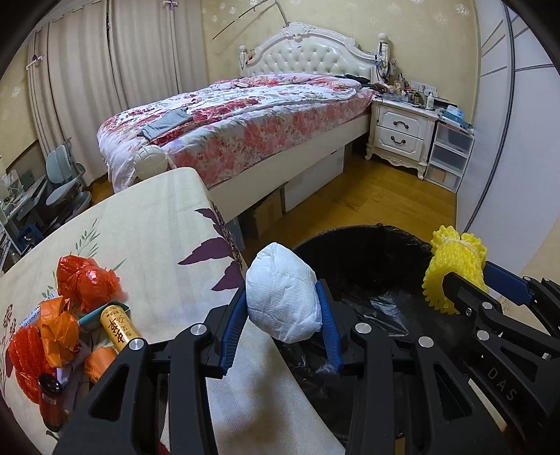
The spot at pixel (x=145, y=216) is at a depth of 23cm.
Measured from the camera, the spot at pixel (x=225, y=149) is 65cm away.
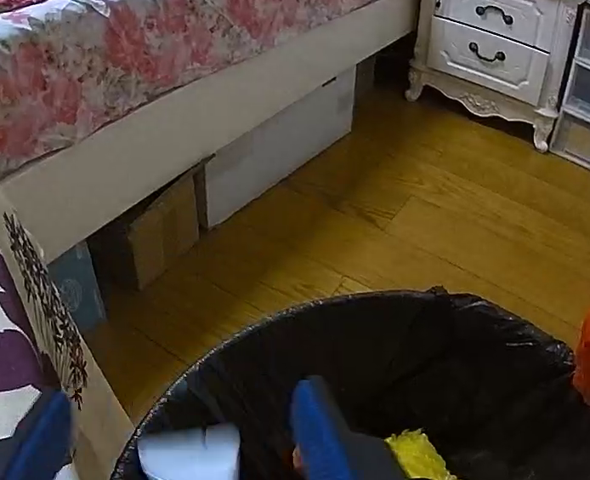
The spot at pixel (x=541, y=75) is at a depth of 147cm.
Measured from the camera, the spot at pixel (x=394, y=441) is 30cm away.
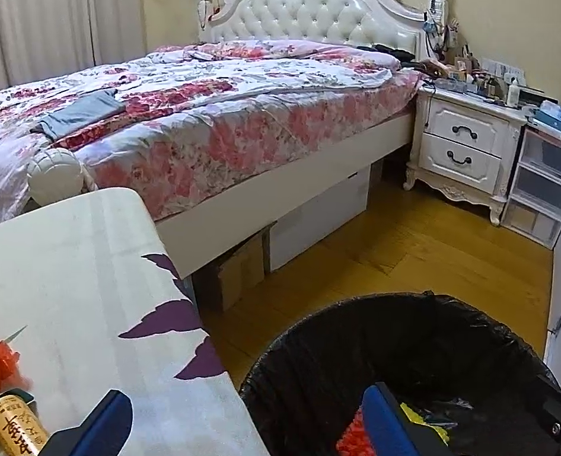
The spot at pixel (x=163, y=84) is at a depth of 91cm.
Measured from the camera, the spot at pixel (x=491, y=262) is 131cm away.
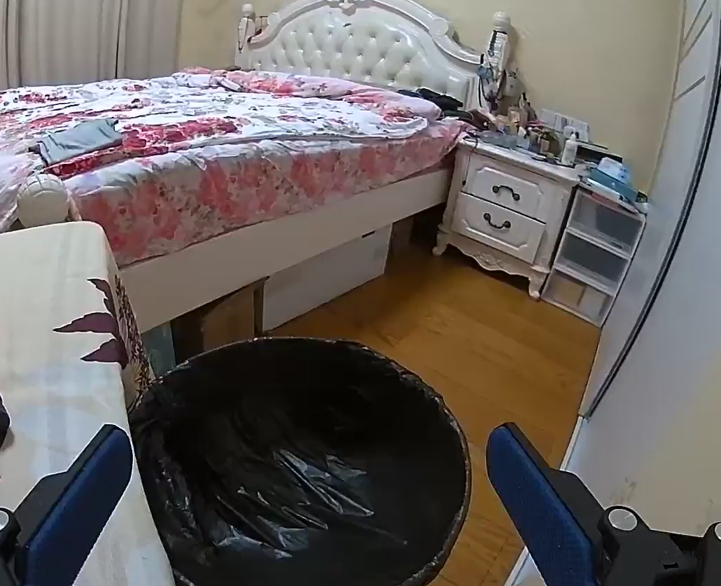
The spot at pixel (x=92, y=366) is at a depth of 25cm.
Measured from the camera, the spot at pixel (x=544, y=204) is 160cm away.
